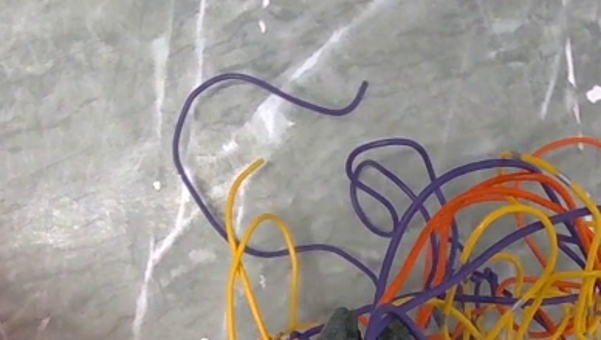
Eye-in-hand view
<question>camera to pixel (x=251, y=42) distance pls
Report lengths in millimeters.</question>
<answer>248 mm.</answer>
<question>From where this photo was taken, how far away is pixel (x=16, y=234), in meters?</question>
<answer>0.248 m.</answer>
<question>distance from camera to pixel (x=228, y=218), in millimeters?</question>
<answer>245 mm.</answer>
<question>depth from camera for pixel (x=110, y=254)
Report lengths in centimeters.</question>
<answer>24.7 cm.</answer>
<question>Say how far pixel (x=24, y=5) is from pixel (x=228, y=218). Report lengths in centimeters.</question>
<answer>10.0 cm.</answer>
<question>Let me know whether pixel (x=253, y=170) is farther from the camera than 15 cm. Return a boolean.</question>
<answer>True</answer>
